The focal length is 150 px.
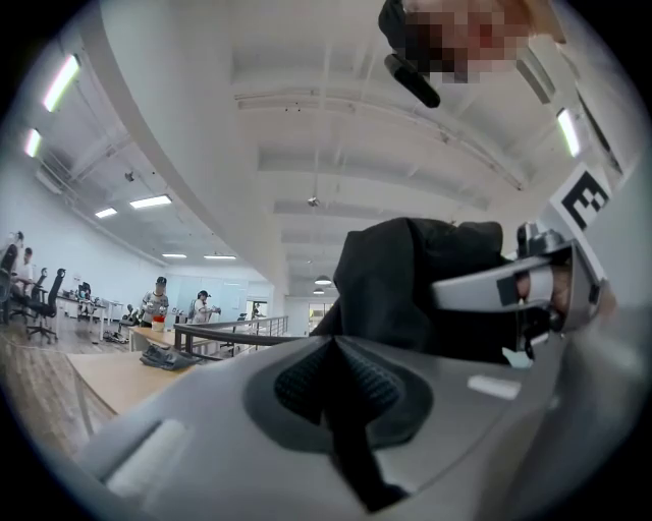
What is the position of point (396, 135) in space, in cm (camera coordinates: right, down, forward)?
(104.5, -190.0, 186.3)

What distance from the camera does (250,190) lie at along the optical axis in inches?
91.22

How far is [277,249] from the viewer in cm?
470.6

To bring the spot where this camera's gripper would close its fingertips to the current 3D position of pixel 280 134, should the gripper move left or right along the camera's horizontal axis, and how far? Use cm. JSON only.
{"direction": "left", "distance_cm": 72.5}

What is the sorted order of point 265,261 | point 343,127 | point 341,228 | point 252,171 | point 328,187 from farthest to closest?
1. point 341,228
2. point 265,261
3. point 328,187
4. point 252,171
5. point 343,127

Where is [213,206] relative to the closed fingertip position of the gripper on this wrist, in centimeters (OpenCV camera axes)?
(-130.1, -65.4, 132.9)

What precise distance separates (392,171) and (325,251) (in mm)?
3675

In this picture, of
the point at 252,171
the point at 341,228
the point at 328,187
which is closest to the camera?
the point at 252,171

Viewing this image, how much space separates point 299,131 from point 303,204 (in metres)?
1.911

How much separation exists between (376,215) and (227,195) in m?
3.449

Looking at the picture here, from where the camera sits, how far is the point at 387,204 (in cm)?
355.5

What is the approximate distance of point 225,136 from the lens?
1.266m

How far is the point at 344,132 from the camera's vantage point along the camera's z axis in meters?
1.892

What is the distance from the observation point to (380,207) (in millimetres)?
3690

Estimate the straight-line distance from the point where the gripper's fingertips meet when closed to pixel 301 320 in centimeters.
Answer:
644.4

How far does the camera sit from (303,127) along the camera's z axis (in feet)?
5.886

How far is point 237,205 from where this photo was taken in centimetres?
202.4

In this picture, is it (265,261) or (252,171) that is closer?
(252,171)

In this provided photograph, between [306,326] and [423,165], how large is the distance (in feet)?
20.856

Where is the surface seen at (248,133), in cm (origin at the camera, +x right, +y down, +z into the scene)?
(-114.6, -179.5, 167.5)

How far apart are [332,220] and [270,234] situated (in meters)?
1.737

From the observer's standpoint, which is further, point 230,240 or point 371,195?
point 371,195

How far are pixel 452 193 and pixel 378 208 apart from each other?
6.173 ft

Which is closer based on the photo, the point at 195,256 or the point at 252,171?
the point at 252,171

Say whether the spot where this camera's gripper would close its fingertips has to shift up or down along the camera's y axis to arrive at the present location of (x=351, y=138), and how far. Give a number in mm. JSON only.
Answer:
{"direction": "up", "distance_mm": 1909}

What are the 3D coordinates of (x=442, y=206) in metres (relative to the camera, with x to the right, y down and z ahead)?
(3.003, -1.409, 3.383)

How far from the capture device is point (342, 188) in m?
3.112
